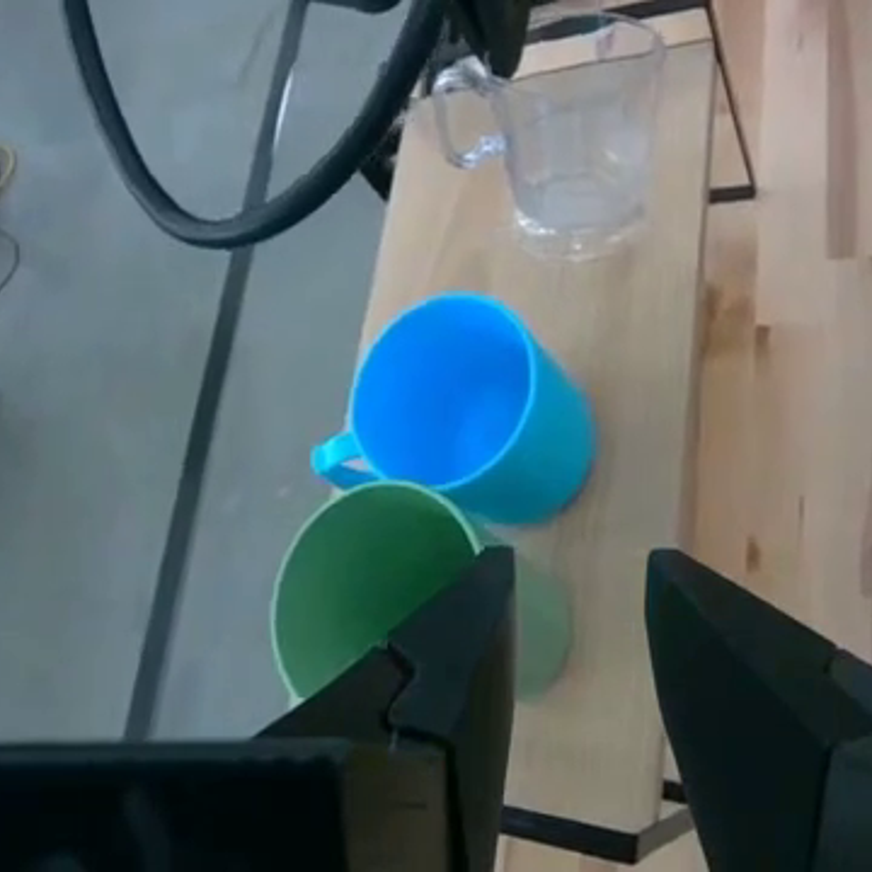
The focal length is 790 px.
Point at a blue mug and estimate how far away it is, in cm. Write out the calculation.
Location: (466, 434)
Endpoints: (354, 373), (595, 437)
Apparent size = √((595 - 354)² + (437 - 373)²) = 249 px
Real size ≈ 12.2 cm
Distance = focal length · real size / apparent size = 790 · 12.2 / 249 = 38.7 cm
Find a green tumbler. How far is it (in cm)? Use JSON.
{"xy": [376, 582], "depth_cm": 32.1}
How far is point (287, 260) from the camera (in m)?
2.010
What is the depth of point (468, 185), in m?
0.522
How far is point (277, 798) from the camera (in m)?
0.035
